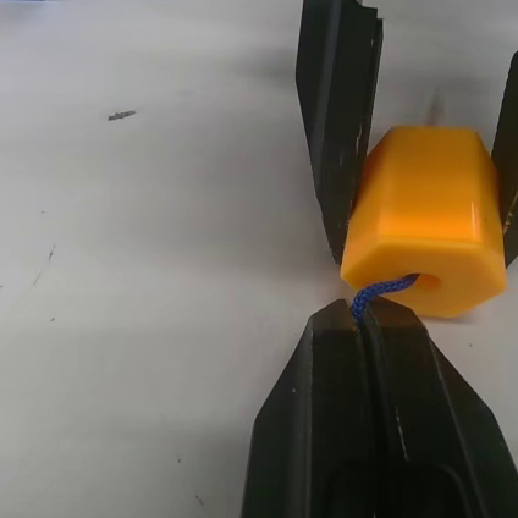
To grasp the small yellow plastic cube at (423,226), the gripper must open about 3.0 centimetres.
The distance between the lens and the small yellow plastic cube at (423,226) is 8.5 centimetres.
